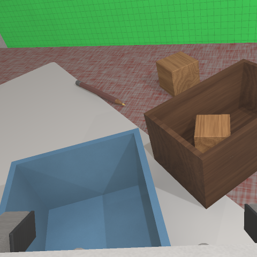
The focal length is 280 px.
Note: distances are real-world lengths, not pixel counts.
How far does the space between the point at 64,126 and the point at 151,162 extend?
6.09 inches

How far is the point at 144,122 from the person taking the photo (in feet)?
1.22

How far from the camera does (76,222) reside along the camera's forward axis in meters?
0.27

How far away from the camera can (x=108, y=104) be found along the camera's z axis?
16.72 inches

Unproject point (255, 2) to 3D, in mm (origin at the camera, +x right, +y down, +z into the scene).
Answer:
(243, -242, 516)

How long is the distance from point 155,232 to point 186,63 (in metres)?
0.23

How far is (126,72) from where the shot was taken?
1.611ft

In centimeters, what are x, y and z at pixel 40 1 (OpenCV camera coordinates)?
(-21.6, -31.4, 70.7)

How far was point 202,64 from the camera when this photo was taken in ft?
1.50

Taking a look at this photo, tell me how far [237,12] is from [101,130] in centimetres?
38.1

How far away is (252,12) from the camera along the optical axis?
528 millimetres

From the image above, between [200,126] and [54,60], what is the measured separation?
41.6 cm

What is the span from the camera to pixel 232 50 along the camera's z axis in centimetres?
47.1

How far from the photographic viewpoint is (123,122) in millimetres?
383

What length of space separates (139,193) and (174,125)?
3.20 inches

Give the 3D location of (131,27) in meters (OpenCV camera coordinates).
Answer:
(0.009, -0.237, 0.655)

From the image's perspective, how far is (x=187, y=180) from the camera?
0.853ft
